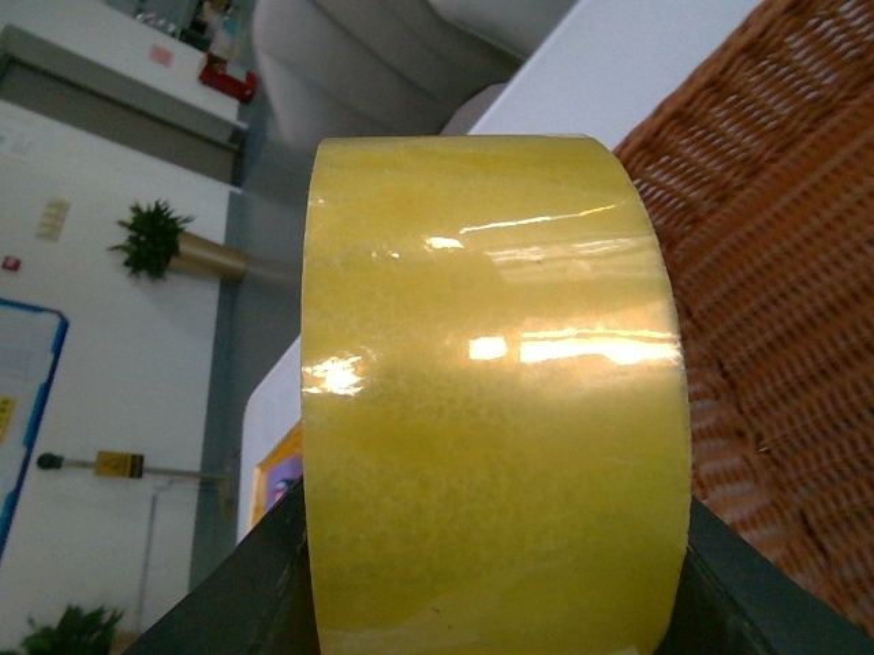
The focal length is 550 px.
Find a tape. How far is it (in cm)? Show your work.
Pixel: (485, 369)
Endpoints: (302, 395), (687, 395)
Size in pixels = 687 - 302 = 385 px
Real size ≈ 4.7 cm
Distance from the camera = focal length × real size / size in pixels = 550 × 4.7 / 385 = 6.7 cm
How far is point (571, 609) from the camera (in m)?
0.069
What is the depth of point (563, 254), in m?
0.072
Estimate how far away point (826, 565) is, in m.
0.232
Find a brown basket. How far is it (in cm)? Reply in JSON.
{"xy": [787, 272], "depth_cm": 27.6}
